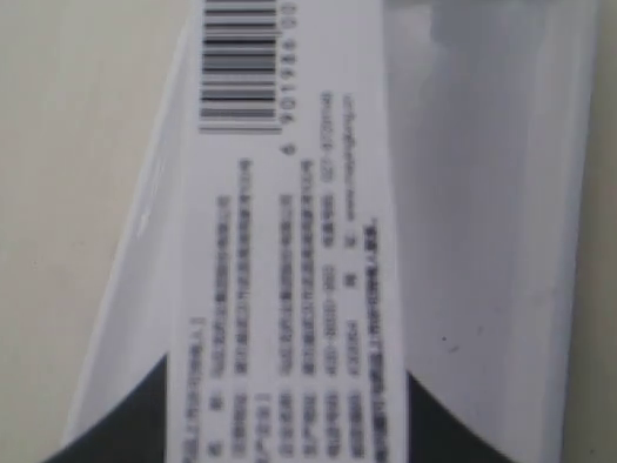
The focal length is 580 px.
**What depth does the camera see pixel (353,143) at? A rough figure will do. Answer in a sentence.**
Pixel (353,143) appears at a camera distance of 3 inches.

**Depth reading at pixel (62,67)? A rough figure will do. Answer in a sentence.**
Relative to the camera, pixel (62,67) sits at a depth of 14 inches.

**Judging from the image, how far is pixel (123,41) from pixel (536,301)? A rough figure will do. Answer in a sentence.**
Measured point to point, pixel (123,41) and pixel (536,301) are 11 inches apart.

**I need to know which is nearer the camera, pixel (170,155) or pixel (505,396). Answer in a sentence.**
Of pixel (170,155) and pixel (505,396), the lower depth value goes to pixel (505,396).

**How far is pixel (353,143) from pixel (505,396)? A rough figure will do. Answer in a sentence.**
The estimated distance from pixel (505,396) to pixel (353,143) is 6 inches.

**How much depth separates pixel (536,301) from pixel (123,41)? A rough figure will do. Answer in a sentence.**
The offset in depth of pixel (123,41) relative to pixel (536,301) is 6 inches.

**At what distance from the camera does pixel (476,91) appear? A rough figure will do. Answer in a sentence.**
Measured from the camera, pixel (476,91) is 9 inches away.

